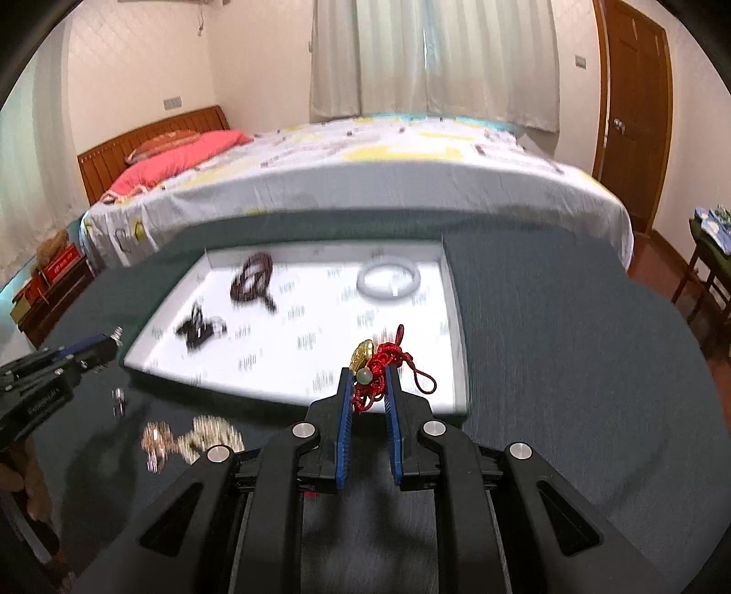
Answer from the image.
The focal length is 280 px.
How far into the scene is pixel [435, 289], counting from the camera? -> 11.4 inches
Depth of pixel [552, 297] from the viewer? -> 10.8 inches
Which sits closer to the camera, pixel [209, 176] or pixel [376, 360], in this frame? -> pixel [376, 360]
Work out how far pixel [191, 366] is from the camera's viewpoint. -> 9.2 inches
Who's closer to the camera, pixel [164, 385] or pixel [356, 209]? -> pixel [164, 385]
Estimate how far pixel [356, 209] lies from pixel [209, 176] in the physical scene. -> 22.0 inches
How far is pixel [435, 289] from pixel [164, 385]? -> 11.3 inches
